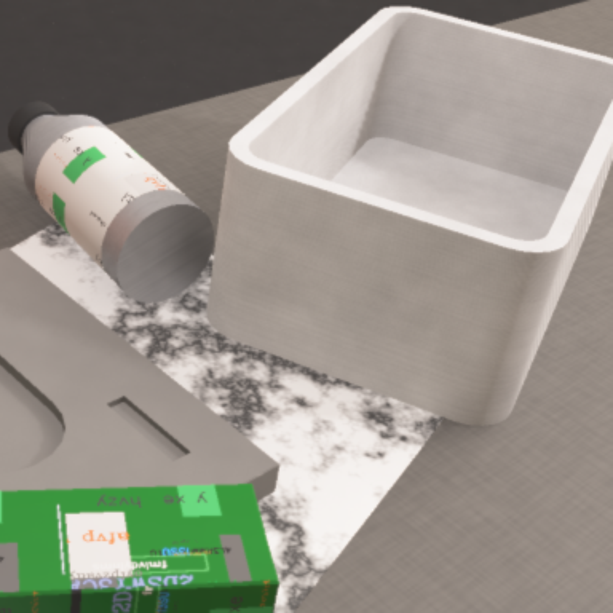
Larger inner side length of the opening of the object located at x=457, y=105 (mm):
231 mm
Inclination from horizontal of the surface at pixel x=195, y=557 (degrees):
0 degrees
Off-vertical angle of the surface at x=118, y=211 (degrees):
46 degrees
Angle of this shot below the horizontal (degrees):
33 degrees
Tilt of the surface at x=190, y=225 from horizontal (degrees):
90 degrees
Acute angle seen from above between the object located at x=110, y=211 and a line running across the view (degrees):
53 degrees
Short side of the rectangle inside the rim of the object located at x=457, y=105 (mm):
131 mm
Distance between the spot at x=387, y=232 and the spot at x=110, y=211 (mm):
132 mm
